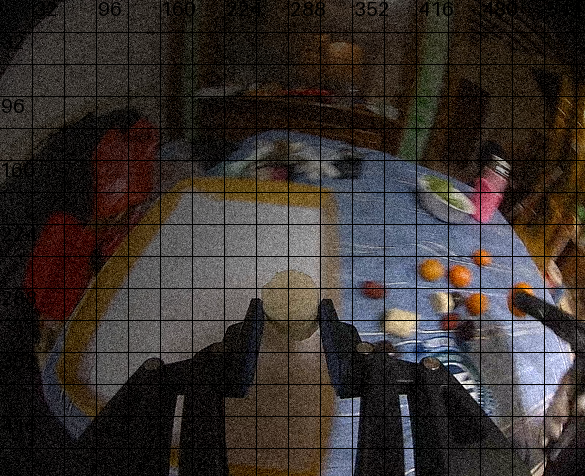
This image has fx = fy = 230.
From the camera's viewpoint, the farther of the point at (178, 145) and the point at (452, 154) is the point at (452, 154).
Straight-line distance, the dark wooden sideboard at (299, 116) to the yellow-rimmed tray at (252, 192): 99.7 cm.
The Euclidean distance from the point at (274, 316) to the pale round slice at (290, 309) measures 0.9 cm.
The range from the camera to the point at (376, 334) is 21.2 cm.
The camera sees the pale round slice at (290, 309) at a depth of 10.9 cm.
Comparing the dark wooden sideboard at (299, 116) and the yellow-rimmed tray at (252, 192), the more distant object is the dark wooden sideboard.
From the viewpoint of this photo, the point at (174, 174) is 88.5 cm away.
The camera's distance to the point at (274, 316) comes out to 10.8 cm.
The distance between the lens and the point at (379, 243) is 32.5 cm.
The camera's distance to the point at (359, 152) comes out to 48.8 cm.
